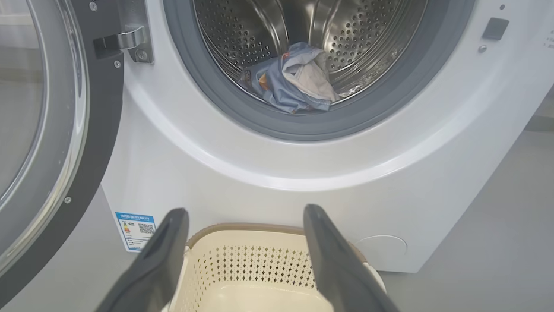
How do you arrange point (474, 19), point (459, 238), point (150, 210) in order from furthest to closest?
point (459, 238) → point (150, 210) → point (474, 19)

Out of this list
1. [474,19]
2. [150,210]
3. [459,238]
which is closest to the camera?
[474,19]

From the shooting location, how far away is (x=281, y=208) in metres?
0.453

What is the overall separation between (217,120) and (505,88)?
1.112ft

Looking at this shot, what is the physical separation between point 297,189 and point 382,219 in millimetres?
151

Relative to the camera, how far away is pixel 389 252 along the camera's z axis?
524 mm

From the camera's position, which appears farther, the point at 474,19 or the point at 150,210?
the point at 150,210

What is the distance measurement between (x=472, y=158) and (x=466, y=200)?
8.4 centimetres

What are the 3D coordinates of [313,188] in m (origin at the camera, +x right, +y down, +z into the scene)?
(0.053, 0.049, 0.432)

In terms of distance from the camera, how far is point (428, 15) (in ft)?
1.099

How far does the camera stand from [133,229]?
48.4cm

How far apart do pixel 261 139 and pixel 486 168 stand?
0.309 meters

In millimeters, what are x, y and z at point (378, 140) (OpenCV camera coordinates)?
(136, -20, 403)

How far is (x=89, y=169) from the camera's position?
0.283 meters

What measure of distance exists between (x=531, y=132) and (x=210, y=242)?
1.245m

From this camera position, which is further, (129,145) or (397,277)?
(397,277)

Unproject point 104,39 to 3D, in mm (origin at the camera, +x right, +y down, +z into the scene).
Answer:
(-160, -109, 258)

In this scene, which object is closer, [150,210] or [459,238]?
[150,210]

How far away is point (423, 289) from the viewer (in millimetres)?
550

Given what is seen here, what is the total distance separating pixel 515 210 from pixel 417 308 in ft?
1.454

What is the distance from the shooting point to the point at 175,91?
349 millimetres

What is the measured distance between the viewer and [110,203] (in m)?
0.446

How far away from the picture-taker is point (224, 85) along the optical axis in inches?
13.74
